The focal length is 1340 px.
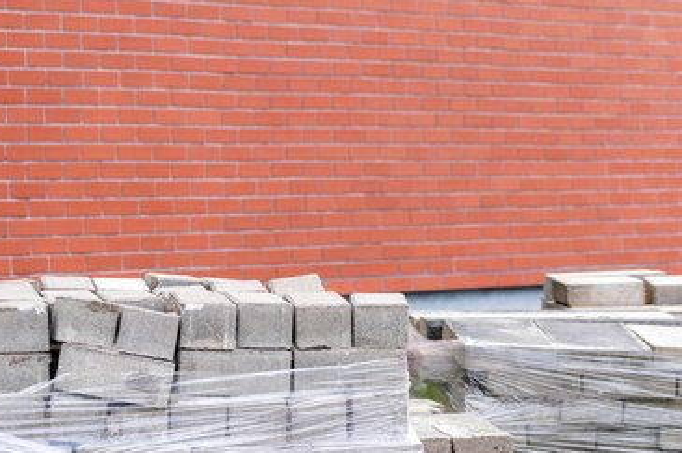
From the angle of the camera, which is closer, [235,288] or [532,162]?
[235,288]

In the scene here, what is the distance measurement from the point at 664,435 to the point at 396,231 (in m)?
3.36

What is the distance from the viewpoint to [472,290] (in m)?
9.76

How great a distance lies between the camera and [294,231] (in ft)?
29.4

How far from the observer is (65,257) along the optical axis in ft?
27.3

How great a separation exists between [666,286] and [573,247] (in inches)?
92.4

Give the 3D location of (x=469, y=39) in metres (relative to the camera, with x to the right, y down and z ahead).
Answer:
(0.92, -1.34, 9.50)

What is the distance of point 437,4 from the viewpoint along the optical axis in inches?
367

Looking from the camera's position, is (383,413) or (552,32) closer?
(383,413)

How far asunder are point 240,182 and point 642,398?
3393 mm

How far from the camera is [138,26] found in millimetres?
8357

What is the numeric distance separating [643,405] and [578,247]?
387 centimetres

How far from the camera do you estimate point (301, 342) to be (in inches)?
196

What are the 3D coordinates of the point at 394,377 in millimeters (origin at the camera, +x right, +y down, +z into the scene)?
(204, 571, 5068)

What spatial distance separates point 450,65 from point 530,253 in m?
1.56

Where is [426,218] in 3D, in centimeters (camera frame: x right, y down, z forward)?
(60, -6, 946)

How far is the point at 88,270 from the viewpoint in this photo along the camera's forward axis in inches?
330

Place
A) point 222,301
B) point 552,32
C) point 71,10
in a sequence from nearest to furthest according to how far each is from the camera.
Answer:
1. point 222,301
2. point 71,10
3. point 552,32

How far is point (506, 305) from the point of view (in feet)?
32.3

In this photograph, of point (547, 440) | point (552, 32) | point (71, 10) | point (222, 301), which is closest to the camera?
point (222, 301)

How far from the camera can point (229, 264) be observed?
879 cm

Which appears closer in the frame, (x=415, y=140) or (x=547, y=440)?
(x=547, y=440)

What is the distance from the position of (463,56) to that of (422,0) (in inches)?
20.6
